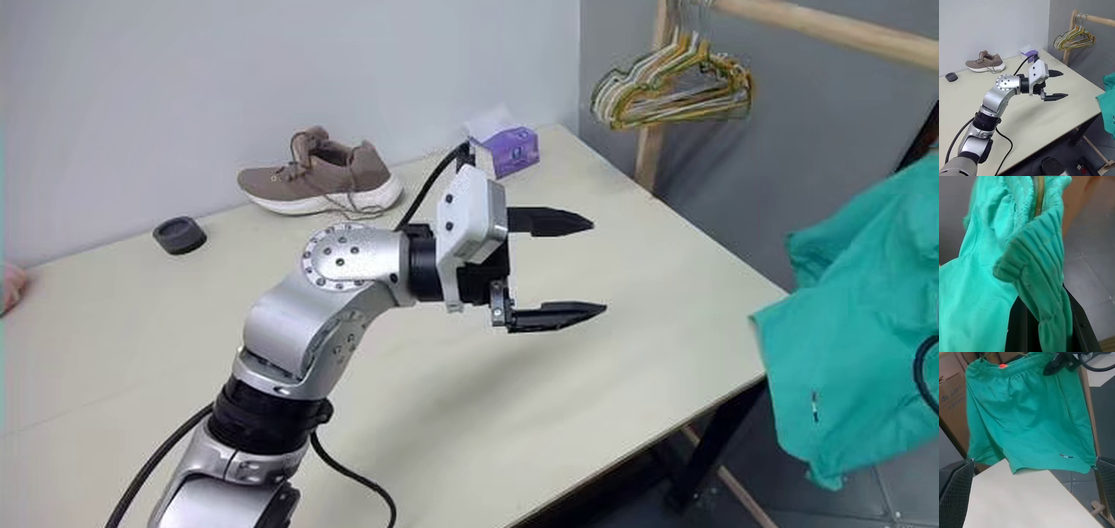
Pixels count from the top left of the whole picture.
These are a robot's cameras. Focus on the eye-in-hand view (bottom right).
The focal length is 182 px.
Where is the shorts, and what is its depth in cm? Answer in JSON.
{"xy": [1026, 415], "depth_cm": 51.8}
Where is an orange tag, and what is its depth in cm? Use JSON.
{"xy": [1002, 365], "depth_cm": 47.5}
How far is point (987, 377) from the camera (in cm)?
48.4
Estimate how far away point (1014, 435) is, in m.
0.53
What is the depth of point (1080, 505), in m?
0.32
